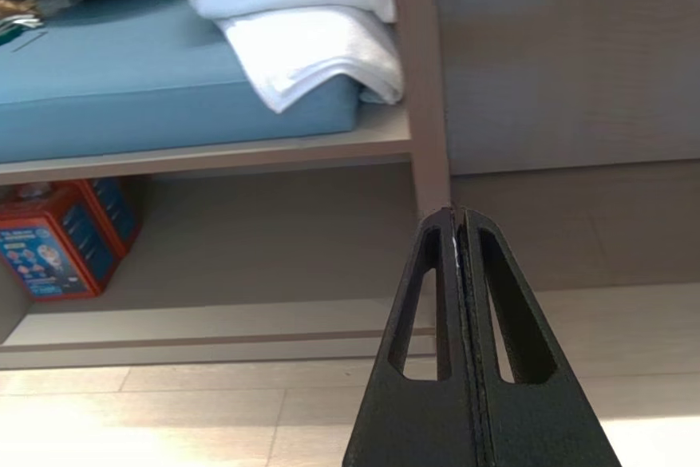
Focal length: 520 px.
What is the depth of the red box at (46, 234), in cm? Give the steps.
True span ≈ 21.8 cm
Endpoints: (17, 193), (90, 296)
Span in the image = √((90 - 17)² + (296 - 193)²) = 126 px
Depth = focal length × true span / span in the image = 520 × 21.8 / 126 = 90.0 cm
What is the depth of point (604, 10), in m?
1.011
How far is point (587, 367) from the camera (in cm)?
84.9
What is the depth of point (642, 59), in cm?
106.7
